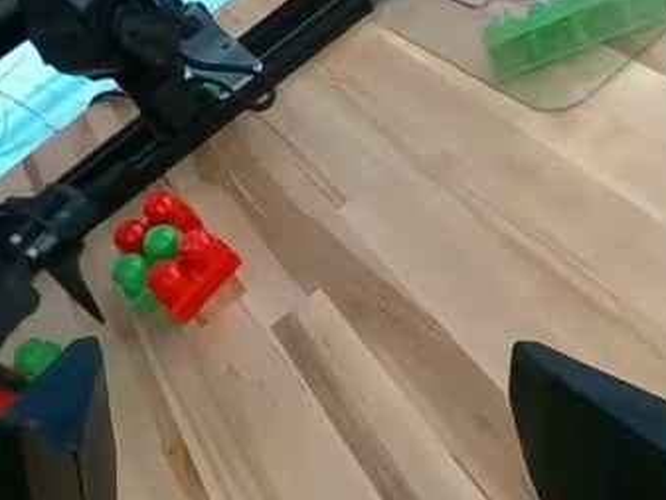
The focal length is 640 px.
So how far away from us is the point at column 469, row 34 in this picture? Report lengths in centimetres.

43.9 cm

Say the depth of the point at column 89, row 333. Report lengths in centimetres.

50.8 cm

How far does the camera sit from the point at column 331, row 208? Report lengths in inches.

18.8 in

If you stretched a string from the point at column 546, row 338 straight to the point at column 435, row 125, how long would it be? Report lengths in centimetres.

19.5 cm

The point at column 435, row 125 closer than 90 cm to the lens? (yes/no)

yes

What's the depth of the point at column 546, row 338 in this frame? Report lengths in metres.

0.358 m

